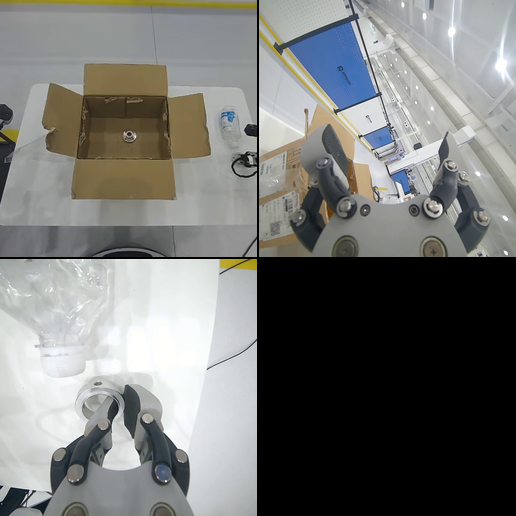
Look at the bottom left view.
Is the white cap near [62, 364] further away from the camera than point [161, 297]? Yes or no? no
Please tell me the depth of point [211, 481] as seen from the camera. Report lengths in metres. It's roughly 1.307 metres from the lens.
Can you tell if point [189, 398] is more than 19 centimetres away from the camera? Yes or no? no
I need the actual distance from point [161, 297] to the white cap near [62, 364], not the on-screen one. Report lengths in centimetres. Close to 8.9 centimetres.
